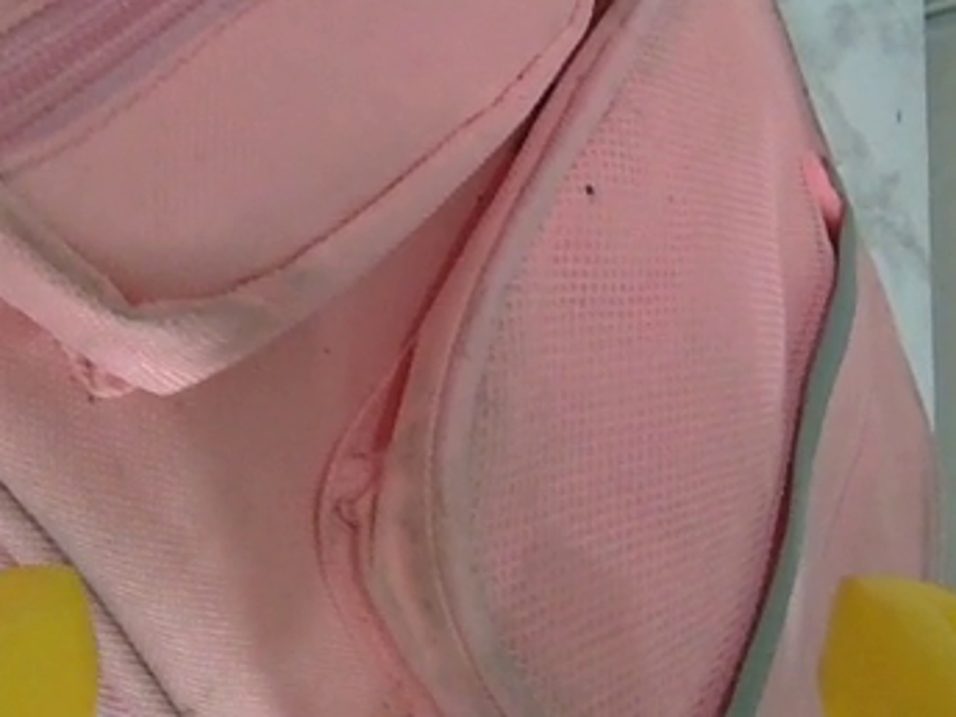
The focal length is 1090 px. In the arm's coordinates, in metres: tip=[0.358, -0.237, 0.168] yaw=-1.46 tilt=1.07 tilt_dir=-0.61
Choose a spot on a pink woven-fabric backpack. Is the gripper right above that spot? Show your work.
Pink woven-fabric backpack: at (195, 98)
Where the gripper would land: (142, 595)
Error right in the image ≈ -0.005 m (as if seen from straight overhead; perspective puts the point's pixel right of the landing spot)
Error up in the image ≈ 0.056 m
Image right, in the arm's axes = (cos(yaw), sin(yaw)) = (cos(-1.46), sin(-1.46)) = (0.111, -0.994)
Image up, in the arm's axes = (-sin(yaw), cos(yaw)) = (0.994, 0.111)
Move = error right · image right + error up · image up = -0.005 · (0.111, -0.994) + 0.056 · (0.994, 0.111) = (0.055, 0.011) m
Target = tip + move = (0.358, -0.237) + (0.055, 0.011) = (0.413, -0.226) m
Distance to move = √(0.055² + 0.011²) = 0.056 m
Lined up (within 0.02 m)? 0.056 ≥ 0.02, so no
